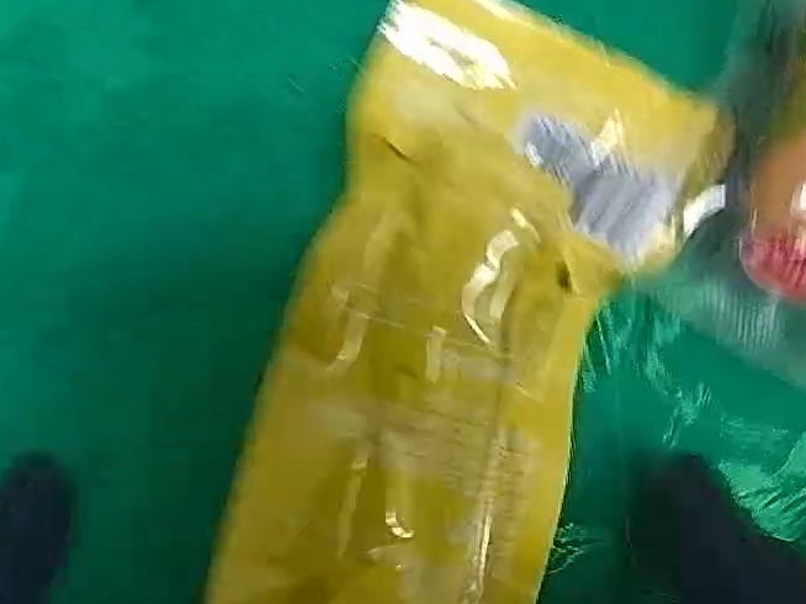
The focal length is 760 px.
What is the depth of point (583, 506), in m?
0.118
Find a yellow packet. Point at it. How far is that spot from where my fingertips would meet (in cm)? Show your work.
Where the fingertips would meet: pixel (354, 449), depth ≈ 13.1 cm
Yellow packet: pixel (409, 391), depth ≈ 11.1 cm
Forward = object depth − fingertip depth = 11.1 − 13.1 = -2.0 cm
Right of the fingertips ≈ 0.8 cm
Down from the fingertips ≈ -1.4 cm
Total distance = √(forward² + right² + down²) = √((-2.0)² + 0.8² + (-1.4)²) = 2.6 cm
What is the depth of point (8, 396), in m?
0.141
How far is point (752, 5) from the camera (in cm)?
14.5
